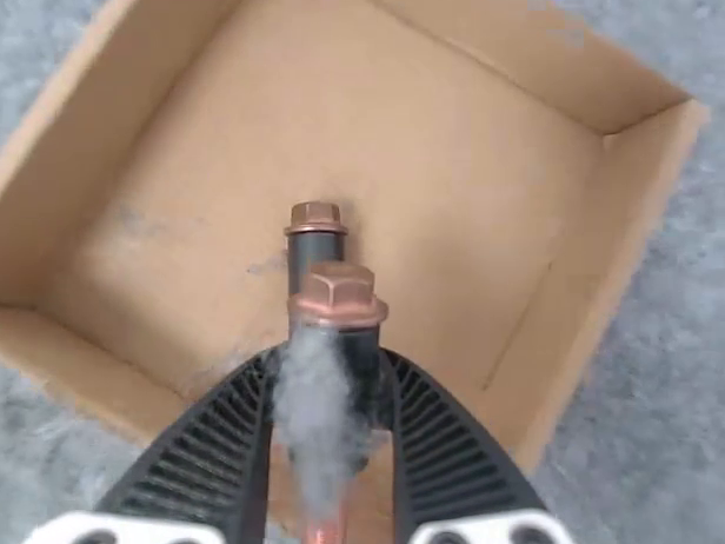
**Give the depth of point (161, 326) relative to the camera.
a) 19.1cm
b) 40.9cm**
a) 19.1cm

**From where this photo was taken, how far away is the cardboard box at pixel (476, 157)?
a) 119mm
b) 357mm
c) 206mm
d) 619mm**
c) 206mm

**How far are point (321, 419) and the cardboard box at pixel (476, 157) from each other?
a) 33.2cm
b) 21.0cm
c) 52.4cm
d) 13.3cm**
d) 13.3cm

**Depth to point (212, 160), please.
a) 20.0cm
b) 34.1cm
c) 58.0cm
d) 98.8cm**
a) 20.0cm

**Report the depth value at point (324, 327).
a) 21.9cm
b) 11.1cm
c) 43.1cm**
b) 11.1cm

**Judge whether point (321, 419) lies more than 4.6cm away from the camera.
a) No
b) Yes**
b) Yes

